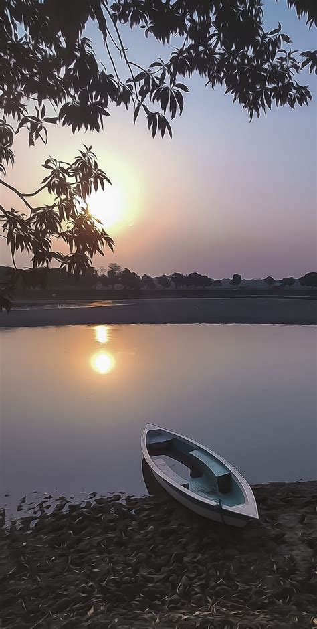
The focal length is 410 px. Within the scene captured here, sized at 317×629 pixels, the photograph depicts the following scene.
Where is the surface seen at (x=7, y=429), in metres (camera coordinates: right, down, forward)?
(-3.50, 2.65, 9.56)

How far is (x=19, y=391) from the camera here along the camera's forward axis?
13.6 m

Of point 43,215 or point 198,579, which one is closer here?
point 43,215

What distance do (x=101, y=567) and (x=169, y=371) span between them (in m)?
12.9

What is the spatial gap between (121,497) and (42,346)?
19651 millimetres

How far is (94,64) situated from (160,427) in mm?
5491

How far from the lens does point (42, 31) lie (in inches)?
110

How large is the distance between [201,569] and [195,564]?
0.36 feet

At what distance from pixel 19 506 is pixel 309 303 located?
1968 inches

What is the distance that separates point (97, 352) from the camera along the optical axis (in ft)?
73.9

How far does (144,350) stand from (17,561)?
62.4 feet

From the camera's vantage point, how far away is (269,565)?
384 centimetres

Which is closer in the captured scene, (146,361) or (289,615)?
(289,615)

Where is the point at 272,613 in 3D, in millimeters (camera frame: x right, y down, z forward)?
(845, 2212, 3064)

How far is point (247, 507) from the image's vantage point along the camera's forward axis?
13.9 ft

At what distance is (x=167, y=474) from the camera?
5.17 meters

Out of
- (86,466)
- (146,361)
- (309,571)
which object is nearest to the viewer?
(309,571)

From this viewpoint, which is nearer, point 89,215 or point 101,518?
point 89,215

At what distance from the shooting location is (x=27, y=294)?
258 cm

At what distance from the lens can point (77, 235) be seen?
2.71 meters

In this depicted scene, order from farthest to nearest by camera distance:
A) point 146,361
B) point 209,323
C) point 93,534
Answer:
point 209,323, point 146,361, point 93,534

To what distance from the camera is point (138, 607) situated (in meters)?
3.28

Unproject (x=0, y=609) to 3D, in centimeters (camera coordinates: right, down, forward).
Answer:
(-127, 238, 333)
